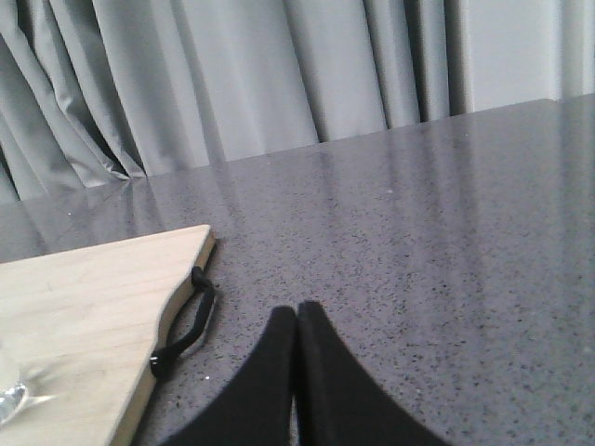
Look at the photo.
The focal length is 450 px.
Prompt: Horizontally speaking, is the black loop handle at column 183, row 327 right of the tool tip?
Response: no

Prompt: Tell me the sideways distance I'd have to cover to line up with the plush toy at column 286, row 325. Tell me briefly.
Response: This photo doesn't show any plush toy.

